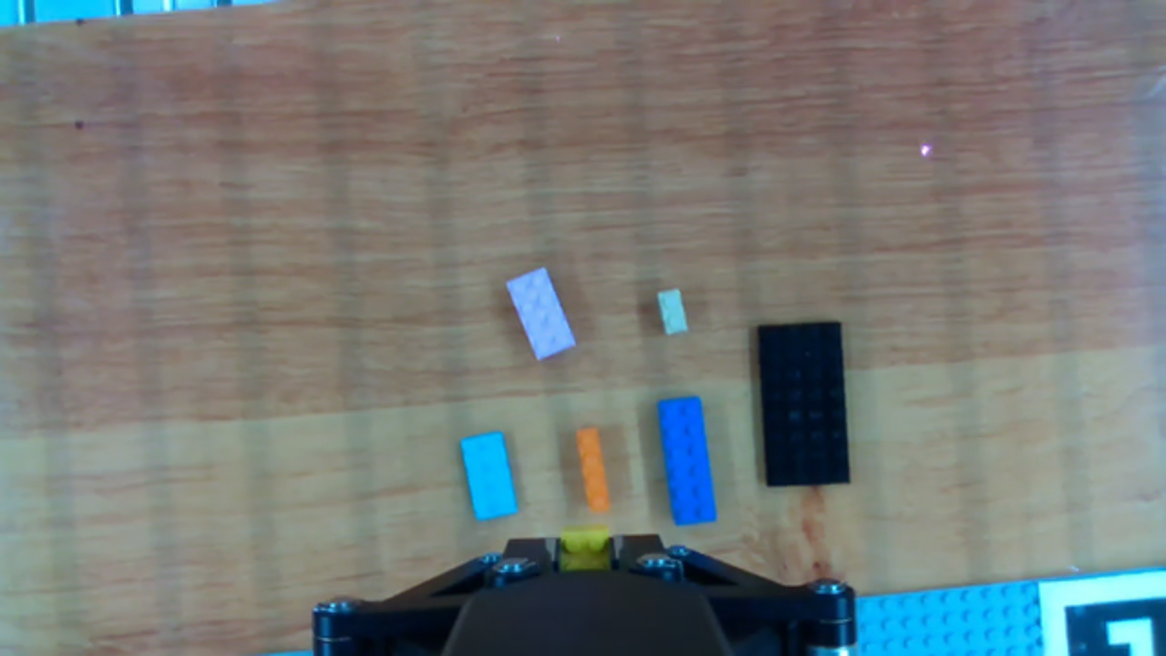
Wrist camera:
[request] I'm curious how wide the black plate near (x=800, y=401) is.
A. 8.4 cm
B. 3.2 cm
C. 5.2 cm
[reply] B
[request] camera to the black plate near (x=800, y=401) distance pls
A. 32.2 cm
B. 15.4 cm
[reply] A
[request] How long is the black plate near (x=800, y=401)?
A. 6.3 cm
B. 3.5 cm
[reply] A
